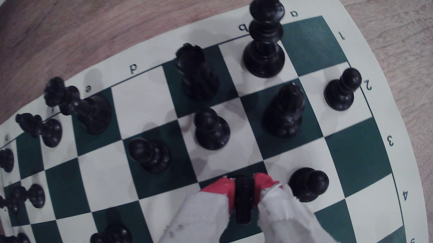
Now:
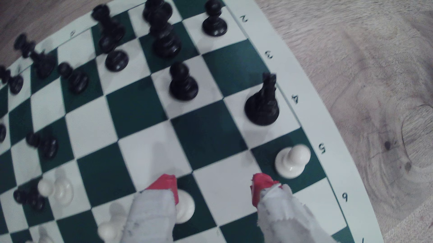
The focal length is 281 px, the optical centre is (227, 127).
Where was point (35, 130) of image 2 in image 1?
[93, 207]
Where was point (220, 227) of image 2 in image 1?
out of view
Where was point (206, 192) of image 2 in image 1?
out of view
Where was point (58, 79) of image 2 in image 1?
[121, 142]
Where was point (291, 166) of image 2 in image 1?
out of view
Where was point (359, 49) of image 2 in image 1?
out of view
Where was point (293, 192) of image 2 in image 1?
out of view
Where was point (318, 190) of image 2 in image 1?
out of view
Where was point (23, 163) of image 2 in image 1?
[80, 242]
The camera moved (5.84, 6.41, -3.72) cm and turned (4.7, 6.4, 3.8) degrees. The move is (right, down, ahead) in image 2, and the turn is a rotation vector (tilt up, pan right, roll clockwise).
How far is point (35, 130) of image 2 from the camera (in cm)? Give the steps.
Match in image 1: (93, 207)
Lens distortion: too large to triangulate
Estimated depth: about 16.9 cm
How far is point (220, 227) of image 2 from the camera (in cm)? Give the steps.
Match in image 1: out of view, so can't triangulate
Estimated depth: about 15.2 cm
